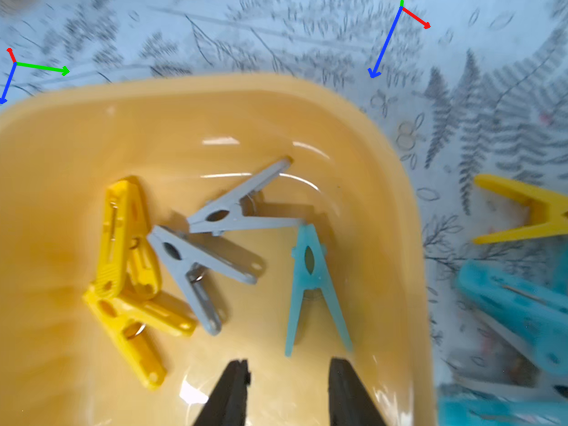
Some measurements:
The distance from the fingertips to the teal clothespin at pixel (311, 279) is 0.05 metres.
